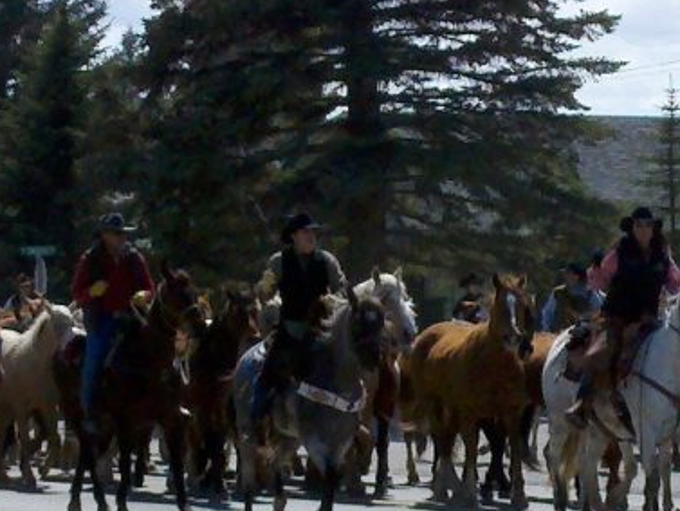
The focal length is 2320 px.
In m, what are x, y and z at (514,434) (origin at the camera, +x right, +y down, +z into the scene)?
(1.67, 1.71, 22.22)

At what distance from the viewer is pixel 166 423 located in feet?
63.6

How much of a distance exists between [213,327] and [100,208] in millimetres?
34926

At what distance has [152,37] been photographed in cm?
4672

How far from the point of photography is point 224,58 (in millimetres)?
46647

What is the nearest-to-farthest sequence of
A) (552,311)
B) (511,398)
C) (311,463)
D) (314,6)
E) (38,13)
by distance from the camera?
(311,463) < (511,398) < (552,311) < (314,6) < (38,13)

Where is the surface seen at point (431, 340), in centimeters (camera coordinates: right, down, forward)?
(94, 87, 2374)

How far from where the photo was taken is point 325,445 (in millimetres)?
17185

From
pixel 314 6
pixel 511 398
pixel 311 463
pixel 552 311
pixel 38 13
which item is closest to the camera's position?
pixel 311 463

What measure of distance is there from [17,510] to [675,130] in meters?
44.3

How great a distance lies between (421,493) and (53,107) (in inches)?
1229

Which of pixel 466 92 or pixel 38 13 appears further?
pixel 38 13

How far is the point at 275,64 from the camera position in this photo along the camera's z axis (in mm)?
45672

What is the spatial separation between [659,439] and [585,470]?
933 millimetres

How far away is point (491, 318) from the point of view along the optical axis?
71.6 feet

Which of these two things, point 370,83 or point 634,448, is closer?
point 634,448

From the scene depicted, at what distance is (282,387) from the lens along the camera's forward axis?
687 inches

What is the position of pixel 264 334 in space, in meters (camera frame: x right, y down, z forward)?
(-0.75, 0.78, 22.99)

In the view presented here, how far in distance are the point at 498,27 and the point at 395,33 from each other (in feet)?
7.24

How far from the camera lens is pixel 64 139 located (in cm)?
5438

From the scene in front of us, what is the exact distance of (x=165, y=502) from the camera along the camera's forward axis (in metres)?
21.9

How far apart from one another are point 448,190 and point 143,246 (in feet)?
22.7

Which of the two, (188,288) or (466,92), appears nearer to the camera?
(188,288)
